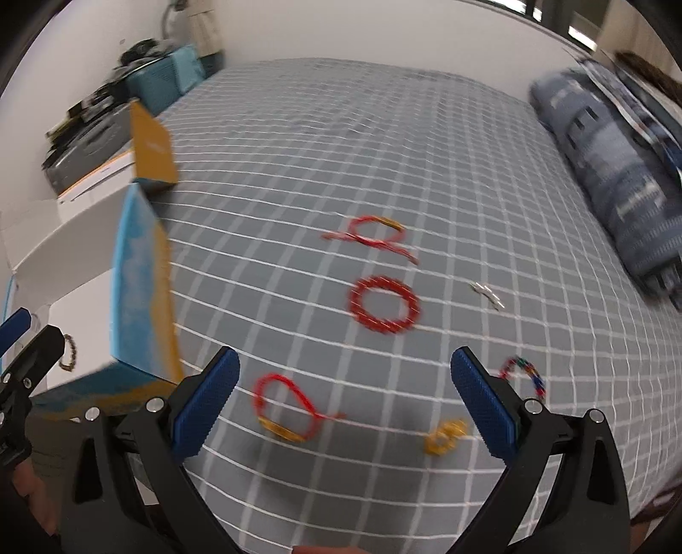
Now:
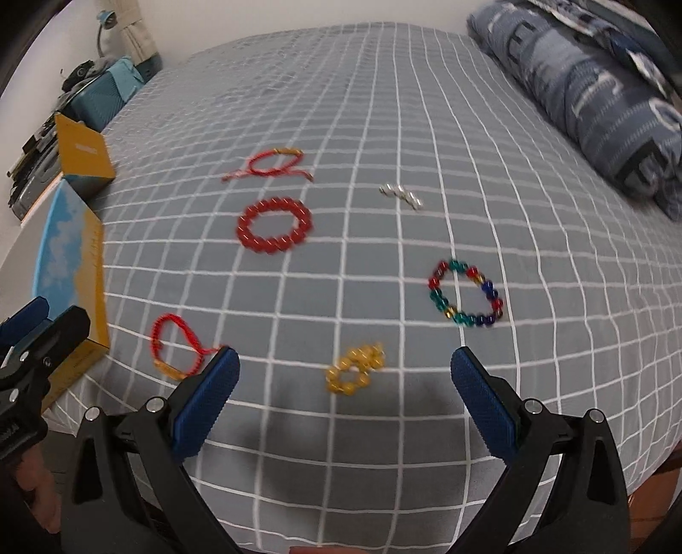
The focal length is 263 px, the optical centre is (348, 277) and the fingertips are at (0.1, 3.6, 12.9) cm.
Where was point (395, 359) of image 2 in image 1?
[472, 430]
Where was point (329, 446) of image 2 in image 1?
[421, 491]
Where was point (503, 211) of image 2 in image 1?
[555, 315]
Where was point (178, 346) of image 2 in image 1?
[289, 408]
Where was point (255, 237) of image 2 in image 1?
[370, 315]
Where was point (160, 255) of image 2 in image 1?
[256, 305]
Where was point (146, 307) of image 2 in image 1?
[242, 358]
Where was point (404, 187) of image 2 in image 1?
[489, 287]
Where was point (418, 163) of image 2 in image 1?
[497, 260]
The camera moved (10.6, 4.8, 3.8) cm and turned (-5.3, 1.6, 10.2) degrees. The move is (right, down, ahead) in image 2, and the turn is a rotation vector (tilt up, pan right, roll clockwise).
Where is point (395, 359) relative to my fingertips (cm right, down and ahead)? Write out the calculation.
In image 1: (472, 430)
Lens distortion: too large to triangulate
Estimated depth ≈ 18.3 cm
Right of the camera ≈ 3.4 cm
Down from the camera ≈ 6.0 cm
From the fingertips = (right, down, depth) - fingertips = (3.4, 6.0, 18.3) - (0.1, 3.6, 12.9) = (3.3, 2.4, 5.4) cm
Between the fingers? no
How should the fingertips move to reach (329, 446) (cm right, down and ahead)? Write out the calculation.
In image 1: (421, 491)
Lens distortion: too large to triangulate
Estimated depth ≈ 15.3 cm
Right of the camera ≈ -1.3 cm
Down from the camera ≈ 11.6 cm
From the fingertips = (right, down, depth) - fingertips = (-1.3, 11.6, 15.3) - (0.1, 3.6, 12.9) = (-1.4, 8.0, 2.4) cm
Between the fingers? no
